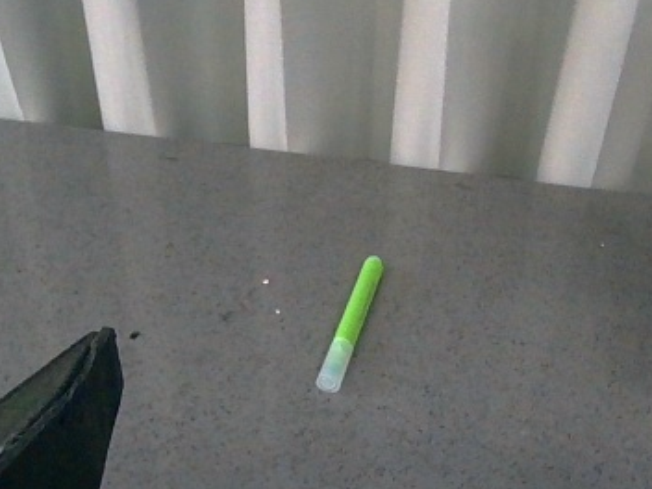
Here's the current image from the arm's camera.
Query: Tell me which of the point at (565, 475) and the point at (95, 134) sits nearer to the lens.
Result: the point at (565, 475)
Query: I want to know how far the point at (60, 82) is from the camera. Answer in mm.
Result: 779 mm
Query: What distance is the point at (406, 215) from the camera at? Answer in mm.
Result: 644 mm
Query: Say whether the point at (149, 221) is located less than 1000 mm from the camera that shot this. Answer yes or no.
Result: yes
Query: Estimate the camera's range to the point at (445, 47). Answer in mm.
Result: 626 mm
Query: need distance the point at (406, 215) to the point at (263, 119)
Answer in mm.
Result: 180 mm
